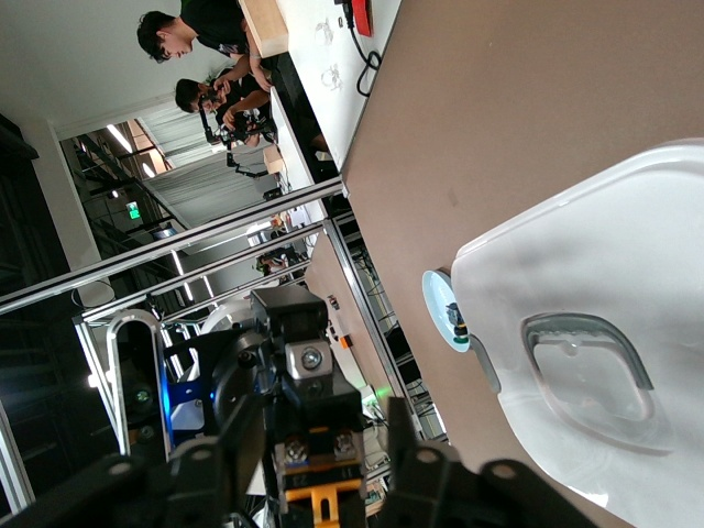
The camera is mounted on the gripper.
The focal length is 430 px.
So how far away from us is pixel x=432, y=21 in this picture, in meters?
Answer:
It's about 0.580 m away.
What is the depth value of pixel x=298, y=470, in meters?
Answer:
About 0.145 m from the camera.
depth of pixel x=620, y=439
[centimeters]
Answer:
Its depth is about 28.0 cm.
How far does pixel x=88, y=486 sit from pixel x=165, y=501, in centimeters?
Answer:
About 2.2 cm, straight-line.
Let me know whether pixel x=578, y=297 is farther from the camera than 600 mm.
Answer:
No.
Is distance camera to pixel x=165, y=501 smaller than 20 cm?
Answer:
Yes.
